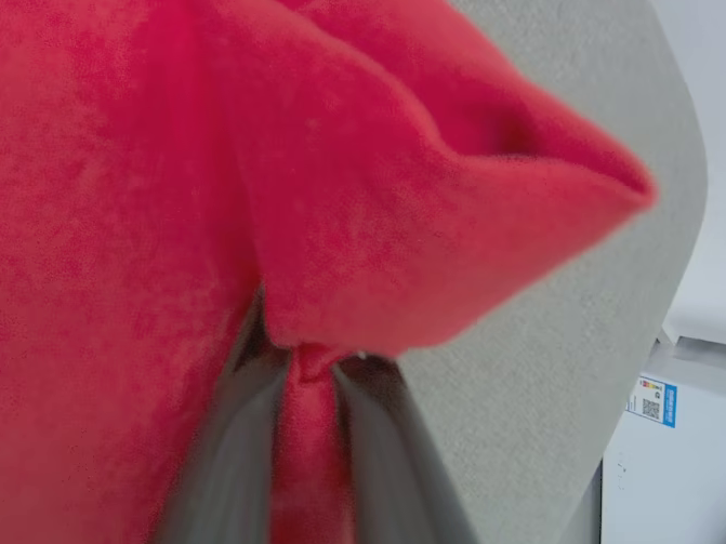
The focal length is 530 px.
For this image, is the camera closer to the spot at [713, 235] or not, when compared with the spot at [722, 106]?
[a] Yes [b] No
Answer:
b
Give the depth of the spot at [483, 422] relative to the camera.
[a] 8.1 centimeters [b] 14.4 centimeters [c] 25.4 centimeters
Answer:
c
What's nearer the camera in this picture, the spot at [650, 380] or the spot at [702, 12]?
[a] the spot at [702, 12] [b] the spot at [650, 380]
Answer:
a
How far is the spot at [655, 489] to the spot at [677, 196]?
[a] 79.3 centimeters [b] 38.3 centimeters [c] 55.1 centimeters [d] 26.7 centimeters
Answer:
a
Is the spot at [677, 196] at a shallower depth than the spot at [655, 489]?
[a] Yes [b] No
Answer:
a
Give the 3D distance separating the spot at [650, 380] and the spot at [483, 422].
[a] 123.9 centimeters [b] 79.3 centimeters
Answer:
b
